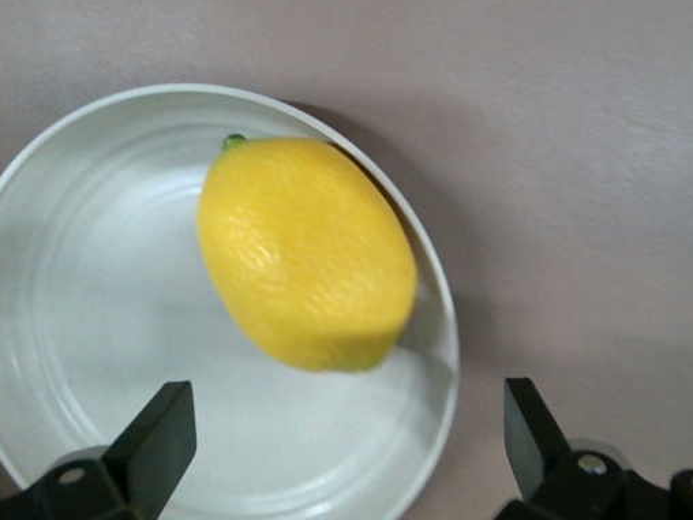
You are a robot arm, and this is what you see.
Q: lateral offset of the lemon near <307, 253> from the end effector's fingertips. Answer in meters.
Left 0.012 m

